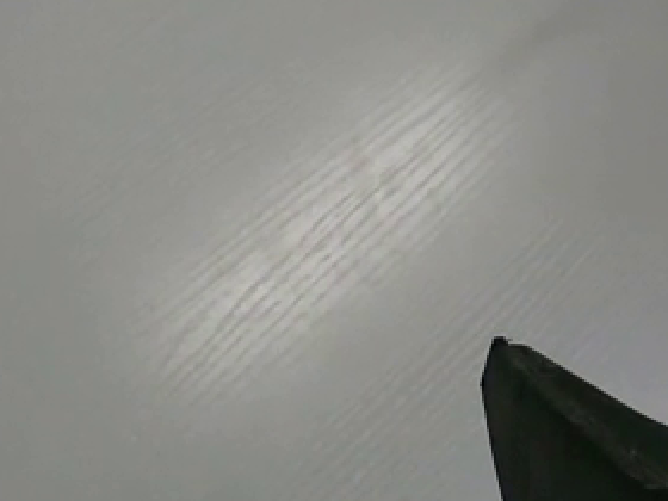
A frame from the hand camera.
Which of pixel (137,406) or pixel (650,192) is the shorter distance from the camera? pixel (137,406)
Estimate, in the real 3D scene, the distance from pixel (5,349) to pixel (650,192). ~28.4 cm
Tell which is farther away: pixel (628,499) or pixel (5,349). pixel (5,349)
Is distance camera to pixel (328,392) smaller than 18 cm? no
